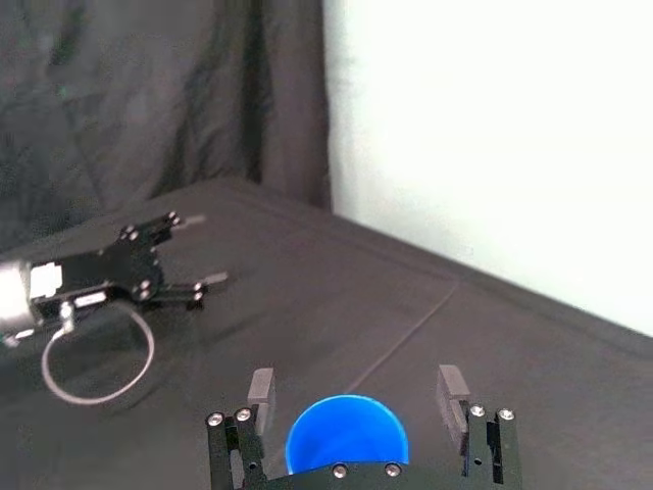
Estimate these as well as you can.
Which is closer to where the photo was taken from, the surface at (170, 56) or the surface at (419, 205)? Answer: The surface at (170, 56) is in front.
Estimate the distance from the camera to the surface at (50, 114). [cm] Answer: Around 64.2 centimeters.
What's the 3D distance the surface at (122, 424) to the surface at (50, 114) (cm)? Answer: ~54.3 centimeters
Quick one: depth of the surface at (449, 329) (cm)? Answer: It's 42.3 centimeters away.
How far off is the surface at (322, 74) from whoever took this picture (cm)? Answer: 79.9 centimeters, roughly.
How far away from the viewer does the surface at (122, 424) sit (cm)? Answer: 35.4 centimeters from the camera.
